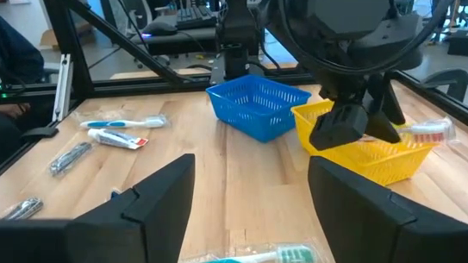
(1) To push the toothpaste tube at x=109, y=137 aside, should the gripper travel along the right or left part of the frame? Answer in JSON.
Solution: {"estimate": "left"}
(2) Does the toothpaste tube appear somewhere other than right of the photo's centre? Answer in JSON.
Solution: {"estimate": "yes"}
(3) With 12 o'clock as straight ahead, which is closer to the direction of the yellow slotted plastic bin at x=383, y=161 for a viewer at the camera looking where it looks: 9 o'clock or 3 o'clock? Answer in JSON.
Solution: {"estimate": "3 o'clock"}
